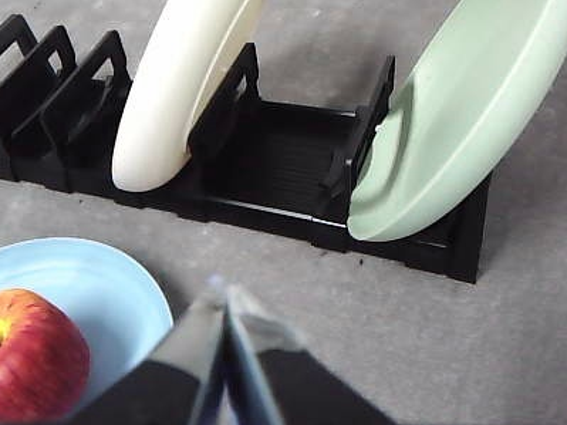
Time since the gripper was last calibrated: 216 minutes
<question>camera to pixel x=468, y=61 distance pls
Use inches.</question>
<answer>around 16in</answer>
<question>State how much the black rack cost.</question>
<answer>Can't tell from the photo</answer>
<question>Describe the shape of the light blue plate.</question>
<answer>Round</answer>
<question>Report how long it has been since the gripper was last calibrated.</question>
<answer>The gripper was last calibrated 216 minutes ago.</answer>
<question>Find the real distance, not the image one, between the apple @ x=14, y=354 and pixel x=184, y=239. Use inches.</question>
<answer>around 6in</answer>
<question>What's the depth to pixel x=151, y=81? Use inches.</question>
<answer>around 12in</answer>
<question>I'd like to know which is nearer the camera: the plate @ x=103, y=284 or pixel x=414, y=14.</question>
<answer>the plate @ x=103, y=284</answer>
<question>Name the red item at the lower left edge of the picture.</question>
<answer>An apple</answer>
